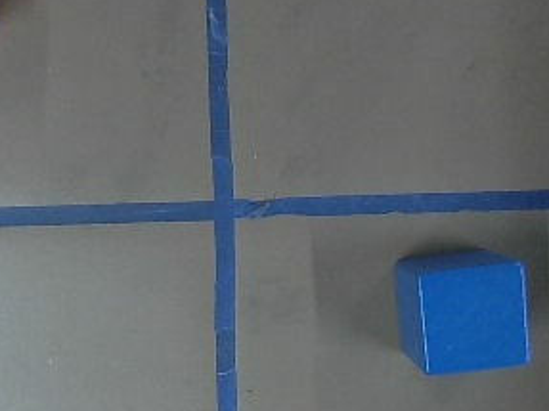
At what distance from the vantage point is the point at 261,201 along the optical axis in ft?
1.48

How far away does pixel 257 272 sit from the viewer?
1.481 feet

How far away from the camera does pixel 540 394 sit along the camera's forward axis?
1.533 feet

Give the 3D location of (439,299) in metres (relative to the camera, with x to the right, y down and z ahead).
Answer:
(0.074, 0.043, 0.409)

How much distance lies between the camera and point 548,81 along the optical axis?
1.505 ft

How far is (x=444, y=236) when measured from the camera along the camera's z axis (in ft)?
1.50

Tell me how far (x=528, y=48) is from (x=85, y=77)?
0.22 m

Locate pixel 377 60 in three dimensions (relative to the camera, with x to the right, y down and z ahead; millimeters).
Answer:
(50, -70, 451)

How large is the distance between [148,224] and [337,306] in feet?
0.34

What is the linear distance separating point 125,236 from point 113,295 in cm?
3.1

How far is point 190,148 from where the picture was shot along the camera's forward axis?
0.45 m

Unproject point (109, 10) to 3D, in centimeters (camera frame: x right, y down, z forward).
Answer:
(-8.0, -9.4, 43.9)

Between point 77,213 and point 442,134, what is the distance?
0.19 metres

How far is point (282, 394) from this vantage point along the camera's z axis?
45.6cm

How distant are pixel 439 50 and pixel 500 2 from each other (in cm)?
3.7

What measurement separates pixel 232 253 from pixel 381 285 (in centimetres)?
7.8

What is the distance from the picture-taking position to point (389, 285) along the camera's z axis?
1.501ft

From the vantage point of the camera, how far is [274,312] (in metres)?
0.45
